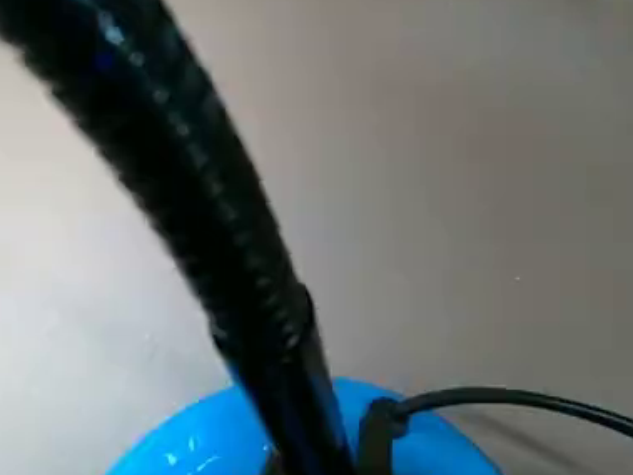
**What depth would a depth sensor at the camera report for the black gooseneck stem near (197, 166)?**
2.1 inches

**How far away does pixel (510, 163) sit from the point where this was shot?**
9.0 inches

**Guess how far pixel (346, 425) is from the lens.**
6.8 inches

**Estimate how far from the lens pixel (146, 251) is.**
9.6 inches

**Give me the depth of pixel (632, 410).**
7.2 inches

